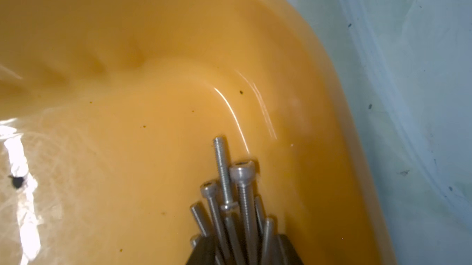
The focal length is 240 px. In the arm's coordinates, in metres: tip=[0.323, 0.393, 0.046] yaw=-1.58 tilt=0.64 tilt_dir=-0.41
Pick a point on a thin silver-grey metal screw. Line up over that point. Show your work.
Thin silver-grey metal screw: pixel (209, 188)
Going straight down, the gripper lands at: (226, 227)
Offset right in the picture ≈ -0.008 m
Offset up in the picture ≈ 0.017 m
Picture right, in the arm's axes = (cos(yaw), sin(yaw)) = (cos(-1.58), sin(-1.58)) = (-0.009, -1.000)
Picture up, in the arm's axes = (-sin(yaw), cos(yaw)) = (1.000, -0.009)
Move = offset right * picture right + offset up * picture up = -0.008 * (-0.009, -1.000) + 0.017 * (1.000, -0.009) = (0.017, 0.008) m
Goal = tip + move = (0.323, 0.393) + (0.017, 0.008) = (0.340, 0.401) m
Length of the move = sqrt(0.017^2 + 0.008^2) = 0.019 m
Lined up before moving (within 0.02 m)? 0.019 < 0.02, so yes
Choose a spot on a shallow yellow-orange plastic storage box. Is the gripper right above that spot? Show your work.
Shallow yellow-orange plastic storage box: pixel (80, 64)
Going straight down, the gripper lands at: (226, 227)
Offset right in the picture ≈ -0.065 m
Offset up in the picture ≈ 0.067 m
Picture right, in the arm's axes = (cos(yaw), sin(yaw)) = (cos(-1.58), sin(-1.58)) = (-0.009, -1.000)
Picture up, in the arm's axes = (-sin(yaw), cos(yaw)) = (1.000, -0.009)
Move = offset right * picture right + offset up * picture up = -0.065 * (-0.009, -1.000) + 0.067 * (1.000, -0.009) = (0.068, 0.064) m
Goal = tip + move = (0.323, 0.393) + (0.068, 0.064) = (0.391, 0.457) m
Length of the move = sqrt(0.068^2 + 0.064^2) = 0.093 m
Lined up (within 0.02 m)? 0.093 >= 0.02, so no
